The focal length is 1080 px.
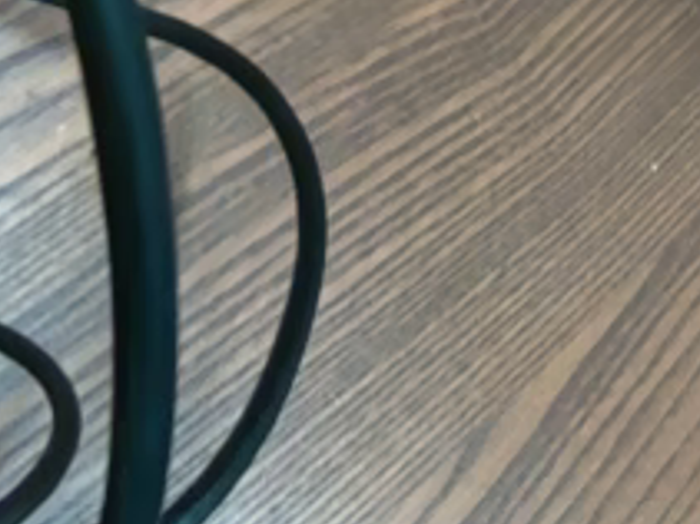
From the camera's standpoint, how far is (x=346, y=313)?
0.800ft

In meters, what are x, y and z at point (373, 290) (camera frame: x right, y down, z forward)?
(0.005, 0.006, 0.248)

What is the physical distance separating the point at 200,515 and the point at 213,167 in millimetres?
73

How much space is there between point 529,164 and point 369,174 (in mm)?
48

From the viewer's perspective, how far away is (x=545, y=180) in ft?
0.90

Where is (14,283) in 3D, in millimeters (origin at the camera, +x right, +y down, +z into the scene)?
(-63, 4, 204)

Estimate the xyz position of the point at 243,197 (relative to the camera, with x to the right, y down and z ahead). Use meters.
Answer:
(-0.022, -0.014, 0.229)

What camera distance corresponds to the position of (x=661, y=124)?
0.30m

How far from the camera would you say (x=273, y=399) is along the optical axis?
0.772 ft

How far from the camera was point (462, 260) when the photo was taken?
0.26 metres

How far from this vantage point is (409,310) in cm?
25.3

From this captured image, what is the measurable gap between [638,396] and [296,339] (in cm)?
11.0

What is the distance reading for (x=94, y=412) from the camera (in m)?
0.21

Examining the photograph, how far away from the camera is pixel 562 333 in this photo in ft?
0.92

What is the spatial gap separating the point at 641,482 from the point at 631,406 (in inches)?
0.89

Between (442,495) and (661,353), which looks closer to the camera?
(442,495)

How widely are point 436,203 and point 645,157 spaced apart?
7.3 centimetres

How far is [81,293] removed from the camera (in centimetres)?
21.1

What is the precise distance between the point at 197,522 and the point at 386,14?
11.9 centimetres
